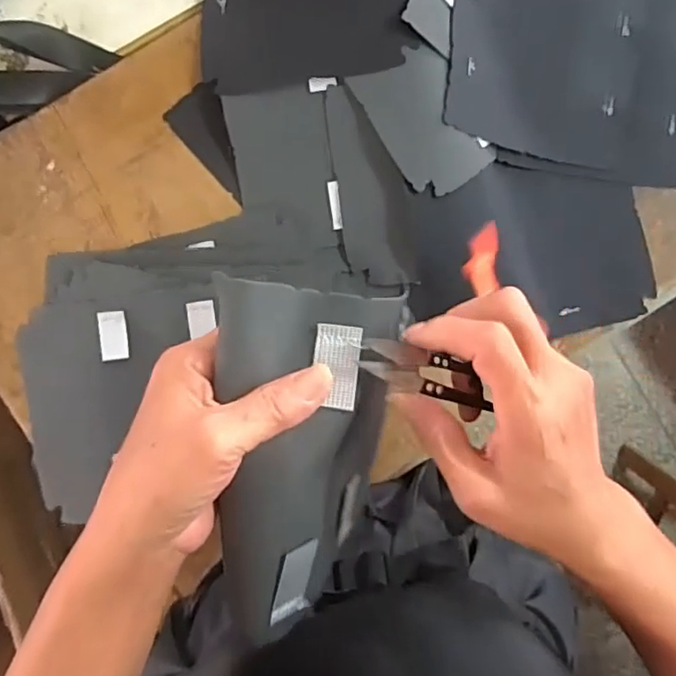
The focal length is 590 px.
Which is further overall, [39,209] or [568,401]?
[39,209]

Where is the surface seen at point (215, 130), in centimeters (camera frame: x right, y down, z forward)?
(-9.6, -16.5, 45.1)

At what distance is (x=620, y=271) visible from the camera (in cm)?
48.3

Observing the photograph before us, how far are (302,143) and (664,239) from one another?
0.31 meters

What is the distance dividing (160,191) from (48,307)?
0.12m

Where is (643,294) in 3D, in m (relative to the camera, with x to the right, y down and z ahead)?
(0.254, -0.038, 0.486)

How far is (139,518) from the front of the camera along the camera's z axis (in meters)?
0.24

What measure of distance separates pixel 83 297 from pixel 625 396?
1210 mm

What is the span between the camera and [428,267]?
1.477ft

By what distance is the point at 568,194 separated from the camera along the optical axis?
1.548ft

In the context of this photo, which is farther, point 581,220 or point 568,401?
point 581,220

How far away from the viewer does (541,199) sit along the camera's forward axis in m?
0.47

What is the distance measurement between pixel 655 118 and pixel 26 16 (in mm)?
520

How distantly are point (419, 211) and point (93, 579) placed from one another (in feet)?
1.02

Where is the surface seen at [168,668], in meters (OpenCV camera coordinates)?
(-0.110, 0.212, 0.420)

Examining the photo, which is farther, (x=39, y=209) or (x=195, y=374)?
(x=39, y=209)

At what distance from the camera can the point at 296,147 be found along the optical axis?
44.6 cm

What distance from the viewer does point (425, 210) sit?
0.43 m

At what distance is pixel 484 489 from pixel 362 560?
169mm

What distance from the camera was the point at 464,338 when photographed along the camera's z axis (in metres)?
0.24

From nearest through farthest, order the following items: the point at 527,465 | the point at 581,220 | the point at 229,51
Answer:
the point at 527,465 → the point at 229,51 → the point at 581,220

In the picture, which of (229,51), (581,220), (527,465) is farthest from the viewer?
(581,220)

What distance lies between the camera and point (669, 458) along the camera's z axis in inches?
53.87
